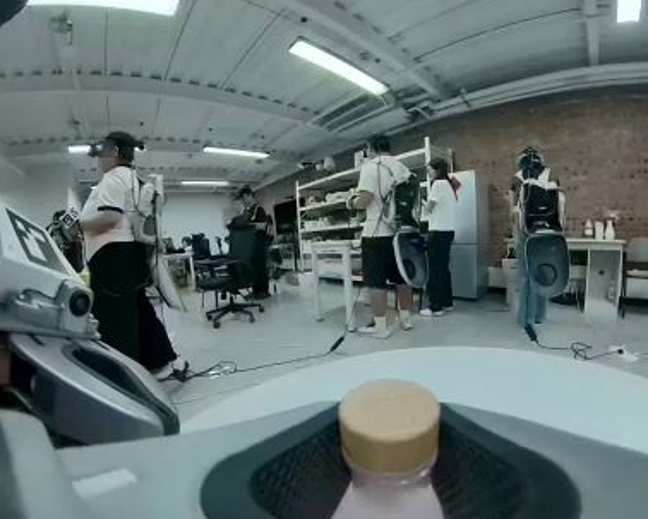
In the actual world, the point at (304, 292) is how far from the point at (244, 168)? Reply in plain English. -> Straight-line distance, the point at (304, 292) to the point at (244, 168): 3.50 m.
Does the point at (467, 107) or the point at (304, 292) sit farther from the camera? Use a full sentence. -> When the point at (467, 107) and the point at (304, 292) are compared by camera distance, the farther is the point at (304, 292).
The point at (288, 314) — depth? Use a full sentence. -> In this image, the depth of the point at (288, 314) is roughly 2.98 m.
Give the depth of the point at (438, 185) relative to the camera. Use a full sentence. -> From the viewpoint of this photo, the point at (438, 185) is 2.18 m away.
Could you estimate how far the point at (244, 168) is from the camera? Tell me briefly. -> The depth of the point at (244, 168) is 5.99 m.
